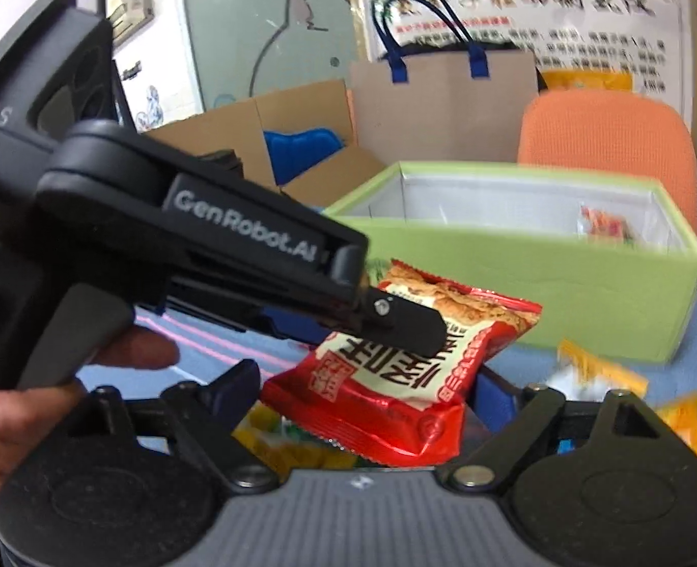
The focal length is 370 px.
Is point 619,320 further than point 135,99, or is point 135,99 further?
point 135,99

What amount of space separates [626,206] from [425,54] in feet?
1.97

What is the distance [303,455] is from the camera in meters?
0.15

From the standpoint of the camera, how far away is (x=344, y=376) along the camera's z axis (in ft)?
0.43

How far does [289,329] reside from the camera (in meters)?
0.18

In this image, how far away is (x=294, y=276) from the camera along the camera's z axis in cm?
8.4

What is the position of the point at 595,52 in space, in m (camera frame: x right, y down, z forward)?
(0.603, -0.566, 0.655)

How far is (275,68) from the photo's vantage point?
1.20 meters

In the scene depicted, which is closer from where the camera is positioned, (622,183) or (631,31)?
(622,183)

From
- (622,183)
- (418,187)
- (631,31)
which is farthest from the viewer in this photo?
(631,31)

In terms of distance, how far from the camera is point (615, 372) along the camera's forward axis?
0.18 meters

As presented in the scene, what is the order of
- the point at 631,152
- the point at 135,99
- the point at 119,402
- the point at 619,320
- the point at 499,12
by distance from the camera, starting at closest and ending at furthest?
the point at 119,402
the point at 619,320
the point at 631,152
the point at 499,12
the point at 135,99

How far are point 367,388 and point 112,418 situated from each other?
8.1 centimetres

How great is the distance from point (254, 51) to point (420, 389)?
145.1 centimetres

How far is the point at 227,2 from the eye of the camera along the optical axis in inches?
44.07

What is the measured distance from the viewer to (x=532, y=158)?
59.0 cm

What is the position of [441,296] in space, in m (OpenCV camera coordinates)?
(0.038, 0.005, 0.151)

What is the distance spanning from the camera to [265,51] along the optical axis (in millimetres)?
1176

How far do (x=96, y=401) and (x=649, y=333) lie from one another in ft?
0.92

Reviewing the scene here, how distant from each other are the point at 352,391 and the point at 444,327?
0.04m

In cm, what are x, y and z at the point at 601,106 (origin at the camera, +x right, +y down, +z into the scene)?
(44.1, -30.9, 50.4)

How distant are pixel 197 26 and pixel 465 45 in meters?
1.21
